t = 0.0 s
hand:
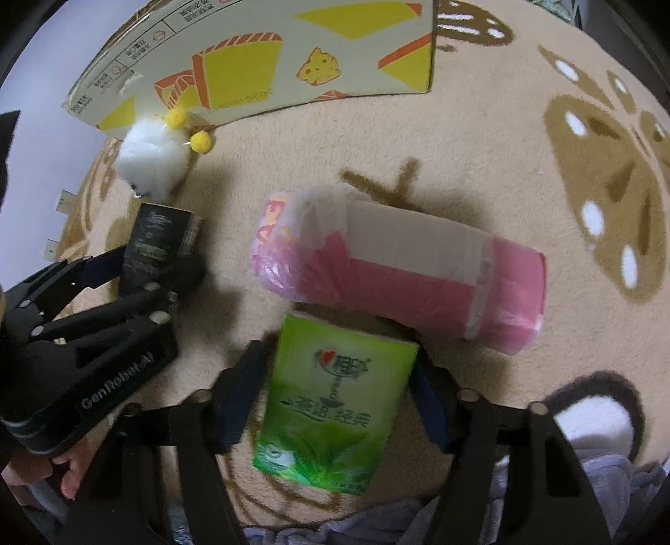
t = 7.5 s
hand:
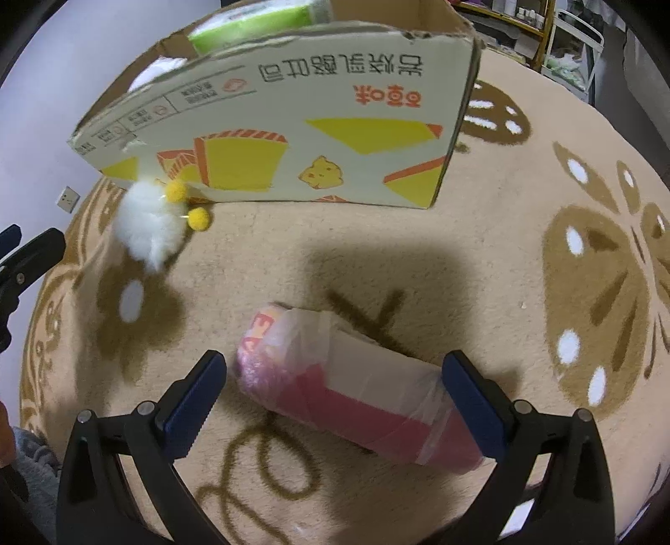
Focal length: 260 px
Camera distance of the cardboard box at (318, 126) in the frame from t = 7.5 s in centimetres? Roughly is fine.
10 cm.
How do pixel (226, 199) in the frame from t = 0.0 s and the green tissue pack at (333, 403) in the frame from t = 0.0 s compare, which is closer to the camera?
The green tissue pack at (333, 403) in the frame from t = 0.0 s.
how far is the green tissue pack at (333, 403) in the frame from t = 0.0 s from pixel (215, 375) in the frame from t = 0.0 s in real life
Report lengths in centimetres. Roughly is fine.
8 cm.
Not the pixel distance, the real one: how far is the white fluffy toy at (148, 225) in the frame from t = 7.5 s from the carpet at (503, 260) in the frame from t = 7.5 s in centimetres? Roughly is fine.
22 cm.
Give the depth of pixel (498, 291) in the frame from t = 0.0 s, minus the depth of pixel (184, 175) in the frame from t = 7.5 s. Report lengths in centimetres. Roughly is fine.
-5 cm.
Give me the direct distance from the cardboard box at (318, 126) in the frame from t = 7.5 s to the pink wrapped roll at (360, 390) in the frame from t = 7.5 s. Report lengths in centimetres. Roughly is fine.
11 cm.
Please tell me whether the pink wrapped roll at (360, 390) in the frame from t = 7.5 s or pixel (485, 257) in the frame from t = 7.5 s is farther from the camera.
Pixel (485, 257) in the frame from t = 7.5 s.
